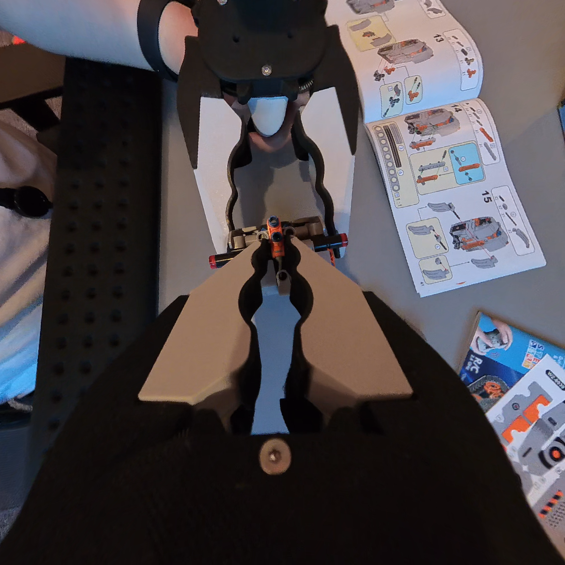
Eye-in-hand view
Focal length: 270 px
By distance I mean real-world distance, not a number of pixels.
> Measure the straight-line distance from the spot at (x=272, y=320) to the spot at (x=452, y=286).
Just about 0.173 m.
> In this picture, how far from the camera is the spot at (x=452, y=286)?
Depth: 0.261 m.
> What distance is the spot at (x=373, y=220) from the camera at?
Depth: 0.270 m.
